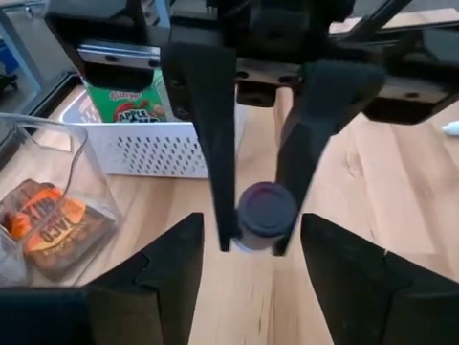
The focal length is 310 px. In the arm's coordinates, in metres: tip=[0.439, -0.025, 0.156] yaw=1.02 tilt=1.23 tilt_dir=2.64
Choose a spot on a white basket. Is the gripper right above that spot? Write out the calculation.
White basket: pixel (140, 149)
Spot straight below the gripper: (255, 229)
Offset right in the picture ~ -0.117 m
Offset up in the picture ~ 0.203 m
Picture right, in the arm's axes = (cos(yaw), sin(yaw)) = (cos(1.02), sin(1.02)) = (0.523, 0.852)
Picture up, in the arm's axes = (-sin(yaw), cos(yaw)) = (-0.852, 0.523)
Move = offset right * picture right + offset up * picture up = -0.117 * (0.523, 0.852) + 0.203 * (-0.852, 0.523) = (-0.234, 0.006) m
Goal = tip + move = (0.439, -0.025) + (-0.234, 0.006) = (0.205, -0.019) m
Length of the move = sqrt((-0.234)**2 + 0.006**2) = 0.234 m
Lined up (within 0.02 m)? 0.234 >= 0.02, so no
